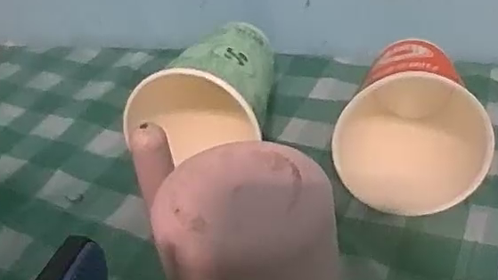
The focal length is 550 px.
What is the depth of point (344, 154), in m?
0.302
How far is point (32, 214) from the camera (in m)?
0.329
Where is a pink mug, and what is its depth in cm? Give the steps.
Location: (245, 218)
Endpoints: (166, 273), (335, 229)
Size in pixels = √((335 - 166)² + (273 - 229)²) = 175 px
Real size ≈ 6.2 cm
Depth = focal length · real size / size in pixels = 550 · 6.2 / 175 = 19.5 cm
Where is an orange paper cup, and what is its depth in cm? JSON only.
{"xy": [413, 142], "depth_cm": 33.0}
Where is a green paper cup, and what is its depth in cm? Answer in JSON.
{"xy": [210, 105], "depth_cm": 35.9}
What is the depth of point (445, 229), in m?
0.295
